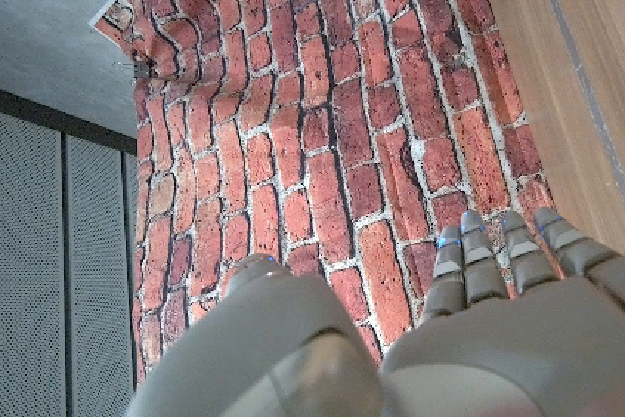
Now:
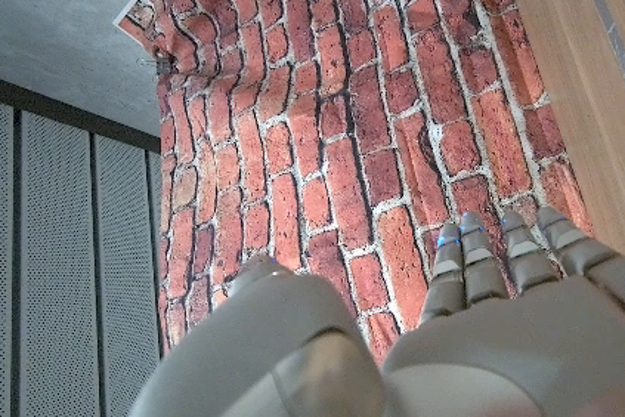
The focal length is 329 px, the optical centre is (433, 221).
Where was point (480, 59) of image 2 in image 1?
[462, 78]
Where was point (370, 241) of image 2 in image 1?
[350, 255]
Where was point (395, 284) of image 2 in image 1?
[375, 298]
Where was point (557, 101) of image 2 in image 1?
[534, 122]
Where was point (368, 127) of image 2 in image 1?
[350, 141]
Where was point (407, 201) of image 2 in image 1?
[388, 216]
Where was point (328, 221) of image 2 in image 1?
[309, 234]
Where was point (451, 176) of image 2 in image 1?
[432, 192]
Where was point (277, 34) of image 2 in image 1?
[260, 43]
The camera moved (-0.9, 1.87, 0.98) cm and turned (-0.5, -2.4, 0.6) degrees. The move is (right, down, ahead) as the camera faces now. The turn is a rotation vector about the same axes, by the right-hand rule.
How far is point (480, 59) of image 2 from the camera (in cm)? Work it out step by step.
Same point in image 1: (462, 78)
Lens distortion: small, but non-square pixels can throw off triangulation
Depth ≈ 58.4 cm
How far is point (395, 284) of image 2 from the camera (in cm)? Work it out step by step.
Same point in image 1: (375, 298)
Lens distortion: small, but non-square pixels can throw off triangulation
Depth ≈ 54.2 cm
